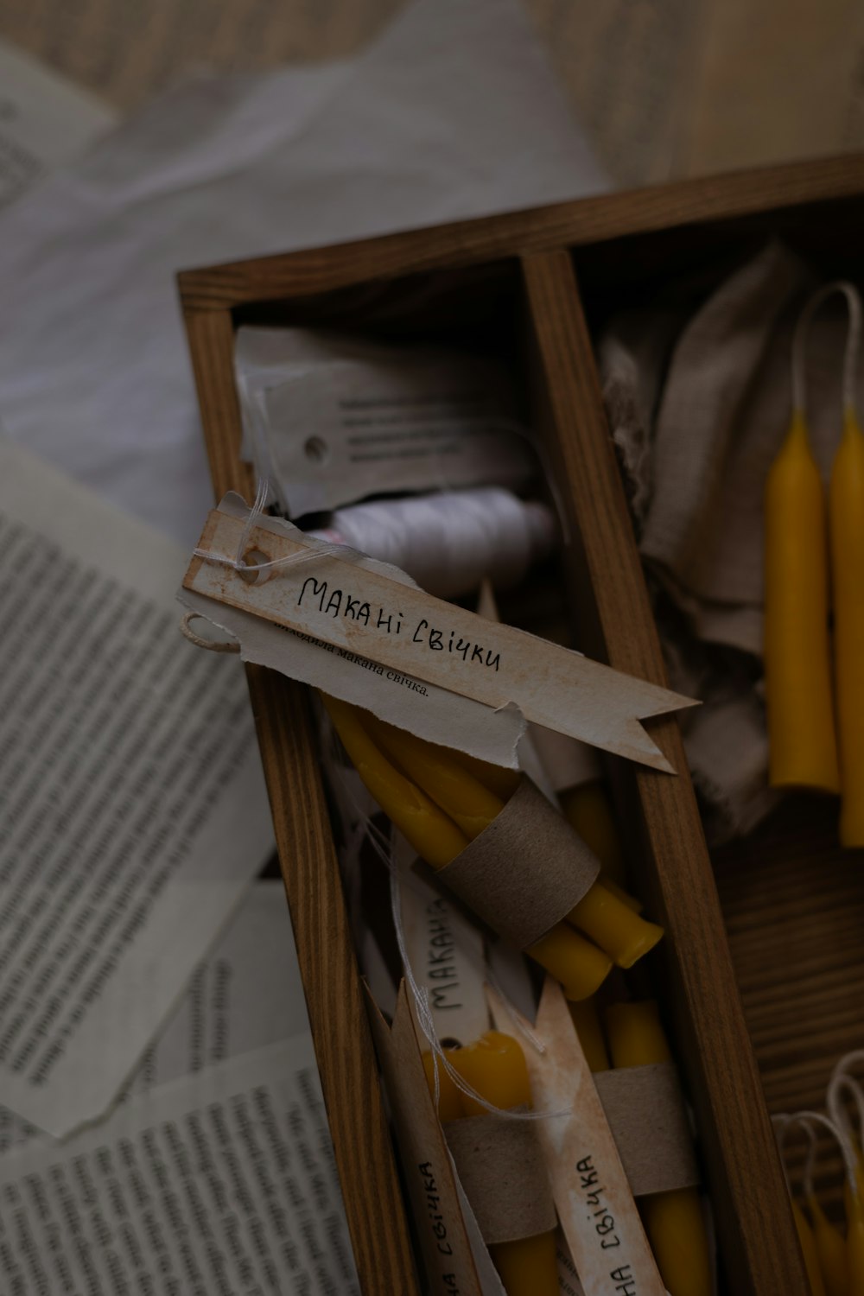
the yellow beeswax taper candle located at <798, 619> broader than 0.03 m No.
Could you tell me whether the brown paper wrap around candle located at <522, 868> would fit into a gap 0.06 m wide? Yes.
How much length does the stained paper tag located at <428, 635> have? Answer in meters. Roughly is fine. At its longest, the stained paper tag located at <428, 635> measures roughly 0.10 m.
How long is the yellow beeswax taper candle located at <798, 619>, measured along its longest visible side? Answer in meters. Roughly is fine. The object referred to as the yellow beeswax taper candle located at <798, 619> is roughly 0.08 m long.
